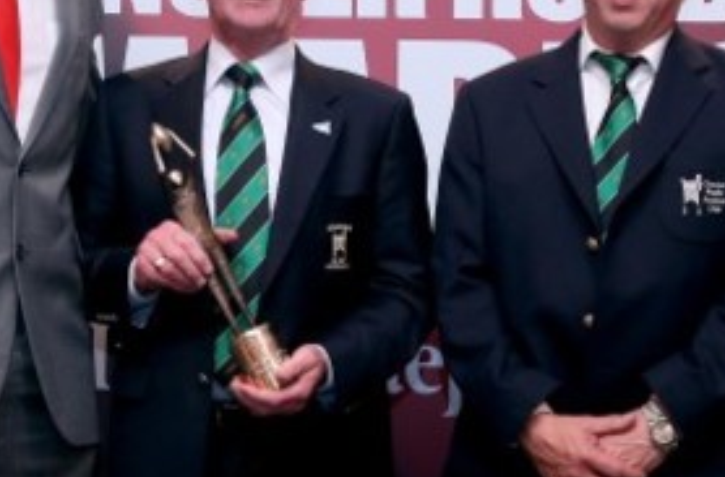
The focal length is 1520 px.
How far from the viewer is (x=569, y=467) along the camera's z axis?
2330 millimetres

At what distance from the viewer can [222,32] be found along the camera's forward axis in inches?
104

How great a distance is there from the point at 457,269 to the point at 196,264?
0.44m

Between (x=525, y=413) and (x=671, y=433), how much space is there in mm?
229

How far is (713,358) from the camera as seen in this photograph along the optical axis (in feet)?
7.71

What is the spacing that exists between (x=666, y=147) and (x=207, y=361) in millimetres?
825

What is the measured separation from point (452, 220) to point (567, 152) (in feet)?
0.73

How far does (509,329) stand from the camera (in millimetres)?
2496

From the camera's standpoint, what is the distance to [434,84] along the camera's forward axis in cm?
336

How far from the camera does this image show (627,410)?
96.4 inches

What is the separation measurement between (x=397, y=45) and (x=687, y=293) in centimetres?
115

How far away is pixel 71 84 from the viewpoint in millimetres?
2547

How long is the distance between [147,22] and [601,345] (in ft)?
4.71

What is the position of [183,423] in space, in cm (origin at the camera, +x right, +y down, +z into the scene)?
(-29, 30, 247)

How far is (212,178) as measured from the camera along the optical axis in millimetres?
2573

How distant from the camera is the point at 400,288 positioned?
258 centimetres

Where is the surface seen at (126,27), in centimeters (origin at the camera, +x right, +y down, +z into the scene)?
(-52, -47, 338)

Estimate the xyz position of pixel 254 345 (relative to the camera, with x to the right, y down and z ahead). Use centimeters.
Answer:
(-17, 16, 235)
